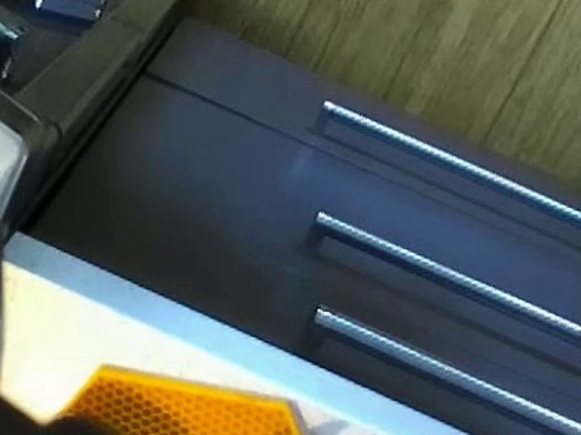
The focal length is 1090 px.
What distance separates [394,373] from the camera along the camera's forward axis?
0.635 m

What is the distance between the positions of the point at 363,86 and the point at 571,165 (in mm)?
290

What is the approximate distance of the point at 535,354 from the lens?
0.740 metres

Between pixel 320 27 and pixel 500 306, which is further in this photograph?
pixel 320 27

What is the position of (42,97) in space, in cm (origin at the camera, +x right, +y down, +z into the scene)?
(-16.2, -7.9, 69.9)

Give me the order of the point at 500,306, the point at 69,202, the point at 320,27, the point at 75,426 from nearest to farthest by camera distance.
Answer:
the point at 75,426 → the point at 69,202 → the point at 500,306 → the point at 320,27

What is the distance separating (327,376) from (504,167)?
646 mm

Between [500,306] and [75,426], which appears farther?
[500,306]

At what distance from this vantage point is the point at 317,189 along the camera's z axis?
919 millimetres

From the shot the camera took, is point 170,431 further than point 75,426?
Yes

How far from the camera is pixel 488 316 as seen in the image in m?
0.775

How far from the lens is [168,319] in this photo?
1.876ft

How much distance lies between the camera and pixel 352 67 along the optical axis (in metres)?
1.522

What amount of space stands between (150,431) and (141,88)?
0.524 meters

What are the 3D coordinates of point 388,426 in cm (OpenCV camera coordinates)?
(4.7, 10.5, 57.7)

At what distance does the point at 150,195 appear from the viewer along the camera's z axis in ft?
2.509

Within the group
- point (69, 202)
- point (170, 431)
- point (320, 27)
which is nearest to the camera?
point (170, 431)

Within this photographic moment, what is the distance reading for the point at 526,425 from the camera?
64.7cm

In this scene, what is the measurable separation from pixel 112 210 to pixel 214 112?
13.67 inches

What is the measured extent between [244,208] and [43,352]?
27.9cm

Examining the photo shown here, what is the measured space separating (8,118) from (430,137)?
0.723m

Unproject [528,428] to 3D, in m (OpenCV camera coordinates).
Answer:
(0.127, 0.115, 0.643)

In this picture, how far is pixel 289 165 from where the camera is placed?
0.950 m
